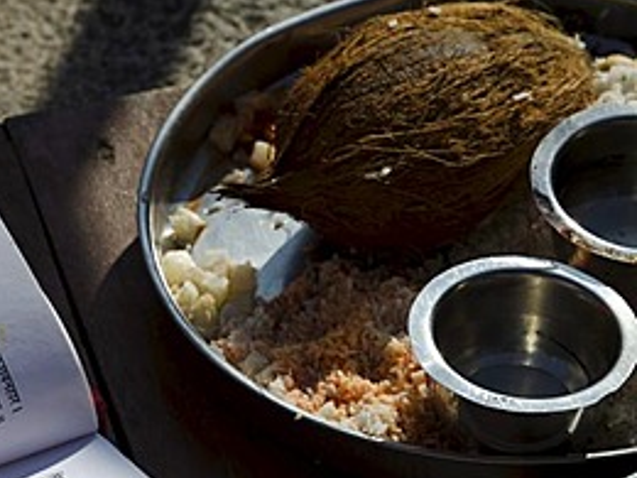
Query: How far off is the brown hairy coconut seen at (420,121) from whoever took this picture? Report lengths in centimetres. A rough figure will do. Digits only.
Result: 123
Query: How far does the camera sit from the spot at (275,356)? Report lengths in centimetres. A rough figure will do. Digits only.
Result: 124
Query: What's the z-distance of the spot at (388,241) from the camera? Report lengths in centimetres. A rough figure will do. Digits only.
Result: 125
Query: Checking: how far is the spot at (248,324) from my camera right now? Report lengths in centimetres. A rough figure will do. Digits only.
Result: 126
